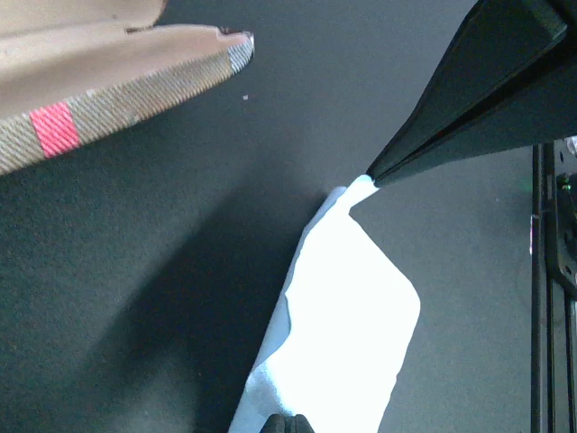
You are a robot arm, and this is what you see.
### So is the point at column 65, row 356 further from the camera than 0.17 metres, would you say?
No.

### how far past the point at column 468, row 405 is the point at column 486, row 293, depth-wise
About 0.047 metres.

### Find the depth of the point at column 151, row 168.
About 0.161 metres.

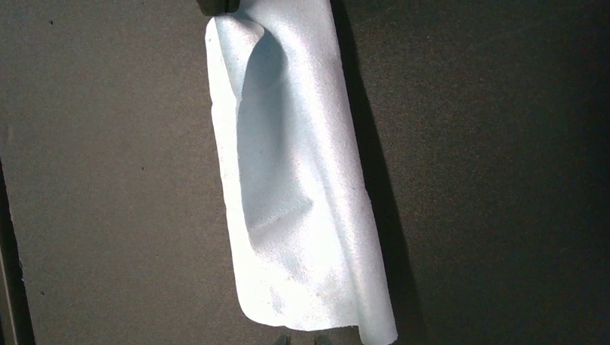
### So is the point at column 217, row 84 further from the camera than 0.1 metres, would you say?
Yes.

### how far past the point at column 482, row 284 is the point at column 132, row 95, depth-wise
About 0.036 metres.

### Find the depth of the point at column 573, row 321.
About 0.113 metres.

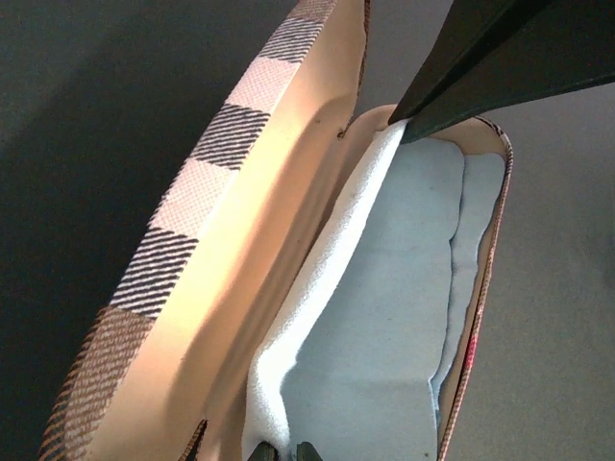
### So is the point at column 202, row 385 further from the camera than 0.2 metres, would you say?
No.

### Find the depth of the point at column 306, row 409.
About 0.117 metres.

